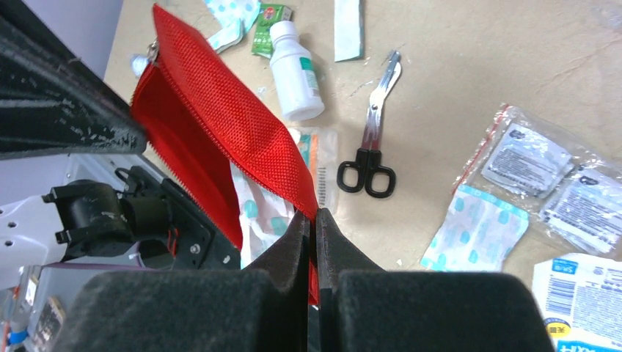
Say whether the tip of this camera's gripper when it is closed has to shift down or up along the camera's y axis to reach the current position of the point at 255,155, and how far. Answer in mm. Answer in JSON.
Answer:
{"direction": "up", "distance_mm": 26}

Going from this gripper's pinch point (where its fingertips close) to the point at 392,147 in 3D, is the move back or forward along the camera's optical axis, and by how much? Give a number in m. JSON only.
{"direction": "forward", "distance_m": 0.169}

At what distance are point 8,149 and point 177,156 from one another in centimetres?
6.0

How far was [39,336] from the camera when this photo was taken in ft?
2.200

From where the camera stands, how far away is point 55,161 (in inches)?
23.69

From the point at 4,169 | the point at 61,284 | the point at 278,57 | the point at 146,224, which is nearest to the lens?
the point at 278,57

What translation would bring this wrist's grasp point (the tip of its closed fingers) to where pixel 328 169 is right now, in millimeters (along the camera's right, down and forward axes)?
(14, -28, 200)

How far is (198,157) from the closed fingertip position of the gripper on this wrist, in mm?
65

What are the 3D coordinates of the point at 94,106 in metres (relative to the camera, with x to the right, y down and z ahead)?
(-0.088, -0.029, 0.124)

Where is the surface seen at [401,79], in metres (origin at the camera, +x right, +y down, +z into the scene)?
(0.083, -0.100, 0.311)

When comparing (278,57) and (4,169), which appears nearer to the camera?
(278,57)

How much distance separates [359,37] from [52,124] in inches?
10.86

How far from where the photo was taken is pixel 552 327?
24.7 centimetres

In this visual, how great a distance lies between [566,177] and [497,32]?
0.436ft

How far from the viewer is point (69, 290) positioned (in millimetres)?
629

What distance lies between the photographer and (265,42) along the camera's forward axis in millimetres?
360

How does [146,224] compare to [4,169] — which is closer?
[146,224]

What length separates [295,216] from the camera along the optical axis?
0.130 metres

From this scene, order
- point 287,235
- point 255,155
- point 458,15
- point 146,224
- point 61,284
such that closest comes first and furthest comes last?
point 287,235 → point 255,155 → point 458,15 → point 146,224 → point 61,284

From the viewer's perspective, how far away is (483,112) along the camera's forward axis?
0.278m

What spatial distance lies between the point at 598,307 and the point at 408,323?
0.294 m

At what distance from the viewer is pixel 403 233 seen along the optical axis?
317mm

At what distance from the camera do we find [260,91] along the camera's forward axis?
0.393 metres

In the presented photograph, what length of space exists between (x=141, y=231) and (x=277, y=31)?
310 millimetres

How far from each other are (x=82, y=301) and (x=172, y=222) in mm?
471

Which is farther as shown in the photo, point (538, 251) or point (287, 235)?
point (538, 251)

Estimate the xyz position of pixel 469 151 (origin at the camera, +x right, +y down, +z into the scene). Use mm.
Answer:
(137, -27, 285)
